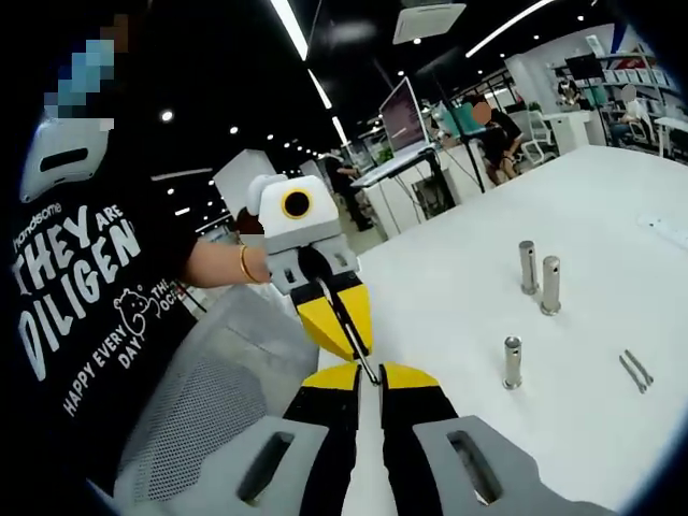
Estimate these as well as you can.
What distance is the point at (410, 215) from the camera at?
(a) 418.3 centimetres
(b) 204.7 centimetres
(b)
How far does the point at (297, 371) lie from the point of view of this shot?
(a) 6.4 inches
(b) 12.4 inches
(b)
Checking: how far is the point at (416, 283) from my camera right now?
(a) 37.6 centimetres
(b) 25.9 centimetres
(a)
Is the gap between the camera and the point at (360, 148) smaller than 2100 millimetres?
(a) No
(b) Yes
(a)
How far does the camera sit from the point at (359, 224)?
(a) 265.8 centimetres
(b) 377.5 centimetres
(b)
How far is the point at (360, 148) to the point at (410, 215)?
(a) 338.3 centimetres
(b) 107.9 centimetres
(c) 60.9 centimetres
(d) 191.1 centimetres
(a)
